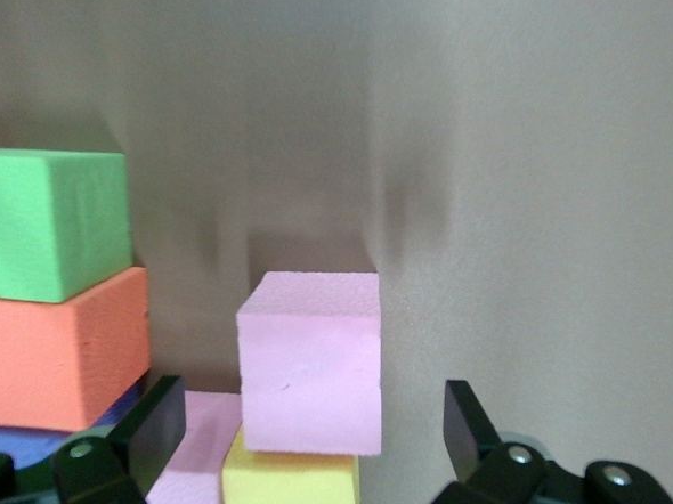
In this photo, which way should my eyes move to go from the yellow block @ 257,478 to the green block @ 51,218, left or right?

Left

Would pulling the green block @ 51,218 to the right bring it closer to the centre of the photo?

Yes

If someone slid the orange foam cube @ 55,364 farther out on the gripper's same side, would it move left or right as seen by the camera?

Left

Trimming the picture from its right side, which would disappear sooner: the orange foam cube @ 55,364 or the pink block @ 308,324?

The pink block

If this image loads line by line from the bottom up, which of the pink block @ 308,324 or the green block @ 51,218 appears on screen first?

The pink block

